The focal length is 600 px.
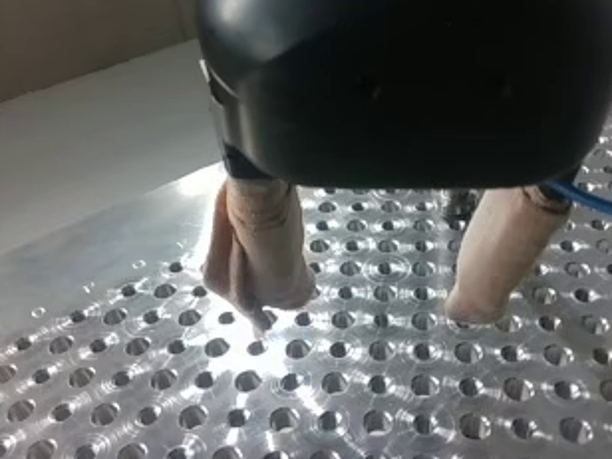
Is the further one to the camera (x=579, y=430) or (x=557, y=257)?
(x=557, y=257)

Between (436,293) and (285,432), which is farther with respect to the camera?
(436,293)

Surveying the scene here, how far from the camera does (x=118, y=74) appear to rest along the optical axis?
243.3 centimetres

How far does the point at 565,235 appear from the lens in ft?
0.775

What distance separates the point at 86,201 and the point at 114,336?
1.560 metres

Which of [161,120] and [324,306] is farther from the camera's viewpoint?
[161,120]

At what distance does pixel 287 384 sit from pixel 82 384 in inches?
2.76

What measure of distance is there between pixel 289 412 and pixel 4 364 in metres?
0.104

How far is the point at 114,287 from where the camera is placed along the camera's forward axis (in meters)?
0.244

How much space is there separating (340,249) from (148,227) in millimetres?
89

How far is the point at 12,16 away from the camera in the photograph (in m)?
2.240

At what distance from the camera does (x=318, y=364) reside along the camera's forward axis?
199 millimetres

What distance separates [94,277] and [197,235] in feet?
0.146

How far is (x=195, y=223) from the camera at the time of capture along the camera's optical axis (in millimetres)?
273

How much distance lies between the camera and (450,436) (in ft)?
0.561

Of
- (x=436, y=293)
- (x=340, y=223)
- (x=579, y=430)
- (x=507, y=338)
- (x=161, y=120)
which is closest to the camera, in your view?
(x=579, y=430)

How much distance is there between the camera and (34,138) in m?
2.044

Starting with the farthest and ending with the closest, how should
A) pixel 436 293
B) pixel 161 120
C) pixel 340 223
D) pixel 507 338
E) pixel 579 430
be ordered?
pixel 161 120, pixel 340 223, pixel 436 293, pixel 507 338, pixel 579 430

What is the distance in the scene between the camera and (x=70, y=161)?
1882mm

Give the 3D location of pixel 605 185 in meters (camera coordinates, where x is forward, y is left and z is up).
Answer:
(0.260, -0.132, 0.019)

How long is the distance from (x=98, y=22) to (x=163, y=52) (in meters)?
0.269

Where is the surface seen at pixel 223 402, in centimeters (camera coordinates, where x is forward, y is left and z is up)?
(19.2, 2.6, -5.5)

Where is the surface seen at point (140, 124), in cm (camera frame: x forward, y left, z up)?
(204.8, 54.3, 34.5)
